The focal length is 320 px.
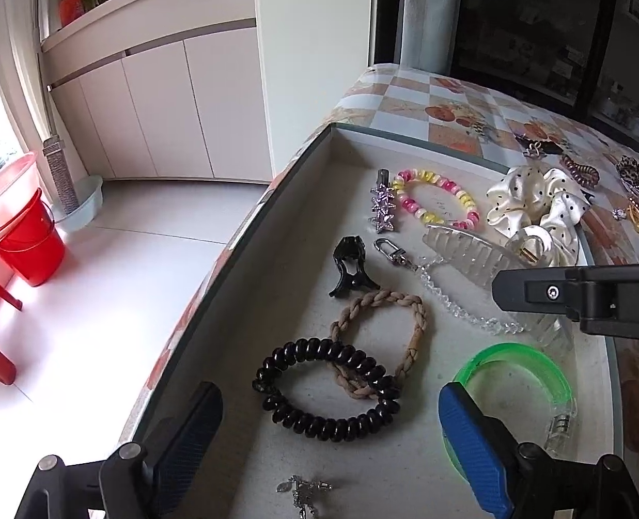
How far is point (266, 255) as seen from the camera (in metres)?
0.182

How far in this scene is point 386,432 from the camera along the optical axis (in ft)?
0.407

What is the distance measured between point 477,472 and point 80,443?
0.978 m

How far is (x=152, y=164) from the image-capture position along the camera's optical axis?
1172mm

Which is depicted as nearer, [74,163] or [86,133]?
[86,133]

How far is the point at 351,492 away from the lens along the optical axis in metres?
0.107

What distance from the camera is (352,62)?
62.1 centimetres

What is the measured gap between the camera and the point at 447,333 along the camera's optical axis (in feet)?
0.514

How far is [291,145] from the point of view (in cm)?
83.3

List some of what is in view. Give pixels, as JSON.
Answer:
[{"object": "silver chain", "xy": [308, 512]}]

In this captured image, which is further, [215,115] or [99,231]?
[99,231]

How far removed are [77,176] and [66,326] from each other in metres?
0.817

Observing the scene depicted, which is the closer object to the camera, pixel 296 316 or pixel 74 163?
pixel 296 316

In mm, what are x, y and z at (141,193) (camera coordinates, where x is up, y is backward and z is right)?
(316, -1259, -795)

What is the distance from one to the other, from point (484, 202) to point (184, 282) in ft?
2.960

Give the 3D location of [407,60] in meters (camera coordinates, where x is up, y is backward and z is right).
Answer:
(0.431, -0.565, 0.178)

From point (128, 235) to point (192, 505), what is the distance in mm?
1230

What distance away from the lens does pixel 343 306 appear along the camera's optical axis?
0.168m
